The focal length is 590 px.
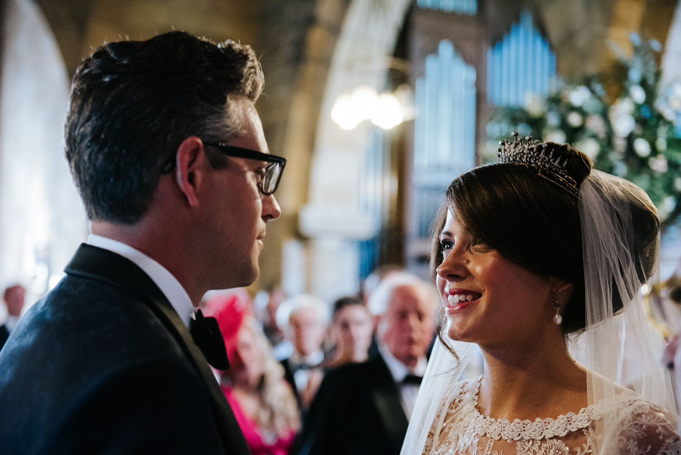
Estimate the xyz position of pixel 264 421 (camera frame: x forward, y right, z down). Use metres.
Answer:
(3.39, -0.44, 1.12)

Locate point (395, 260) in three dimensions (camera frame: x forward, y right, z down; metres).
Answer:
(9.56, 0.89, 0.54)

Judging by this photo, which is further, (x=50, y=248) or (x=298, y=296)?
(x=50, y=248)

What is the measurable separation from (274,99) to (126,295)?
23.0 ft

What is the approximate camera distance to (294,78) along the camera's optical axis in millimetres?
7562

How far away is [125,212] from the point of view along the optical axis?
1.22 m

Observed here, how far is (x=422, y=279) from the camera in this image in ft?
32.3

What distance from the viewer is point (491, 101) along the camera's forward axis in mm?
10508

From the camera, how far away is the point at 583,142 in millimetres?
4332

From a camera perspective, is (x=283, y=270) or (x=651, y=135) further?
(x=283, y=270)

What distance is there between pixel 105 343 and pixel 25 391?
165 millimetres

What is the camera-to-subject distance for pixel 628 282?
5.36 ft

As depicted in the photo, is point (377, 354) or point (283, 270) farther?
point (283, 270)

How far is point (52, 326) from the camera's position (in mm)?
1086

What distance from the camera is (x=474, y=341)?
158 centimetres

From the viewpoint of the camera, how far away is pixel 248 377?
3445 mm

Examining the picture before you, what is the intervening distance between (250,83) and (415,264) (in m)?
8.30

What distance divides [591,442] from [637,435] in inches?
4.2

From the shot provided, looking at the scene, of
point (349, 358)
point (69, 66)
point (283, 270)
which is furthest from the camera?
point (283, 270)

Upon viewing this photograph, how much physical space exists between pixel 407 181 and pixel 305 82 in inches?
114

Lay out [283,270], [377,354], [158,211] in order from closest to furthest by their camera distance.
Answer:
[158,211]
[377,354]
[283,270]

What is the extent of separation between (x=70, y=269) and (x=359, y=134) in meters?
7.24

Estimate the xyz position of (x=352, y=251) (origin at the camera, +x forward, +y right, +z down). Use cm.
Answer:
(858, 17, 35)
